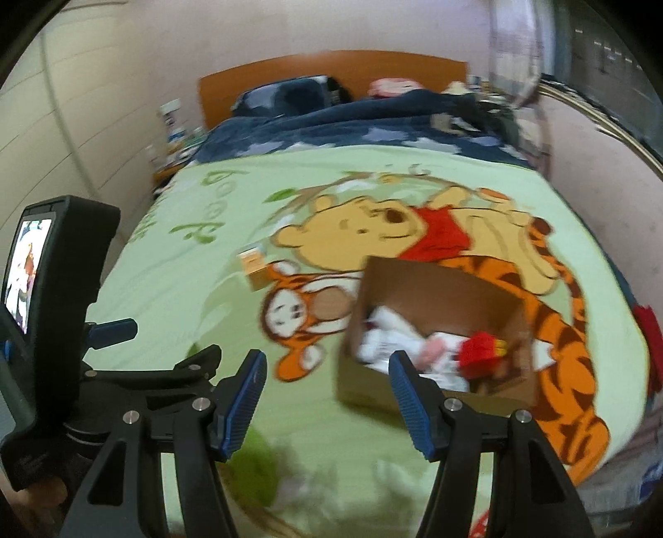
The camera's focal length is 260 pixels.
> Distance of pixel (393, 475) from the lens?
about 0.274 m
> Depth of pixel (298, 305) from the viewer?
about 0.478 m
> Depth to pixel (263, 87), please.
about 1.231 m
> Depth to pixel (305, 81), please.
about 1.215 m
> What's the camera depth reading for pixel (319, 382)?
about 0.378 m
